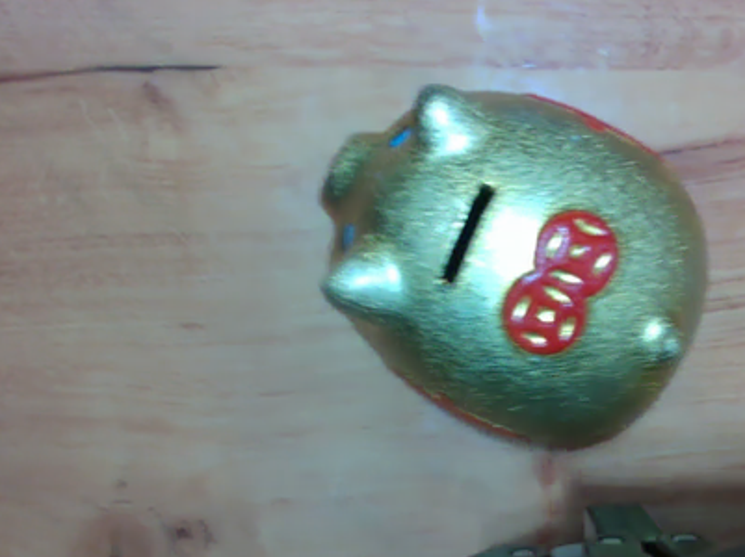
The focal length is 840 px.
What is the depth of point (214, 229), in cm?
41.7
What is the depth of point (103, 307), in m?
0.42
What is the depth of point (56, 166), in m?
0.42
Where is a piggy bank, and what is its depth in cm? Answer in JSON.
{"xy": [513, 281], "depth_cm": 28.3}
